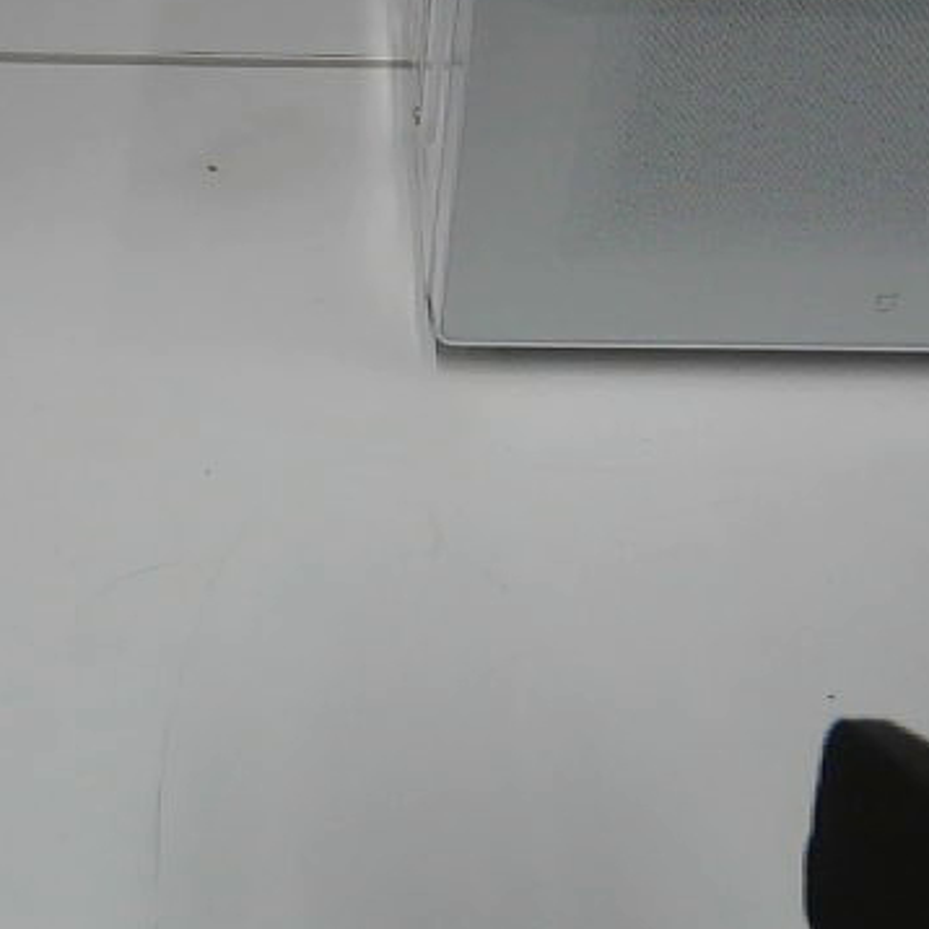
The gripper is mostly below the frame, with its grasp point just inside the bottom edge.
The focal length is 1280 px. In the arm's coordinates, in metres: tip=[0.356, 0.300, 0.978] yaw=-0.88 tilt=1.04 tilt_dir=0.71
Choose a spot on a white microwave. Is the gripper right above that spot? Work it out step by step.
White microwave: at (701, 164)
Spot straight below the gripper: below the picture
Error right in the picture: about 0.137 m
Error up in the picture: about 0.353 m
Picture right, in the arm's axes = (cos(yaw), sin(yaw)) = (cos(-0.88), sin(-0.88)) = (0.637, -0.771)
Picture up, in the arm's axes = (-sin(yaw), cos(yaw)) = (0.771, 0.637)
Move = error right * picture right + error up * picture up = 0.137 * (0.637, -0.771) + 0.353 * (0.771, 0.637) = (0.359, 0.119) m
Target = tip + move = (0.356, 0.300) + (0.359, 0.119) = (0.715, 0.419) m
Length of the move = sqrt(0.359^2 + 0.119^2) = 0.378 m
Lined up (within 0.02 m)? 0.378 >= 0.02, so no
